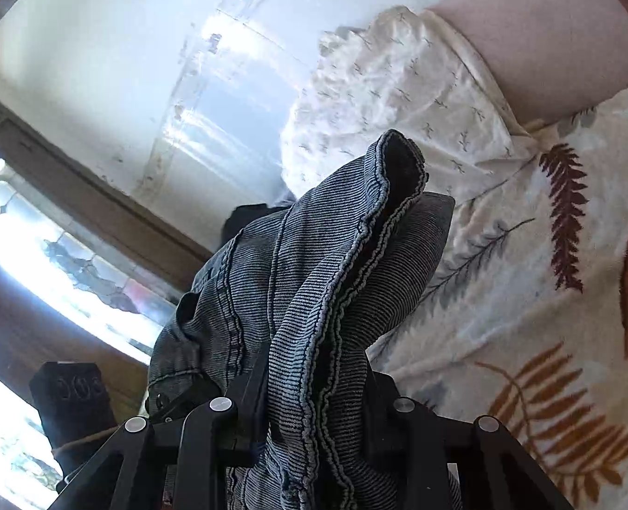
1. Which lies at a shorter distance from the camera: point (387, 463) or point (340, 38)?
Point (387, 463).
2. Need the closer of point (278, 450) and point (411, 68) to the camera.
Point (278, 450).
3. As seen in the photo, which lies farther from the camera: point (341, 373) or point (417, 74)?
Point (417, 74).
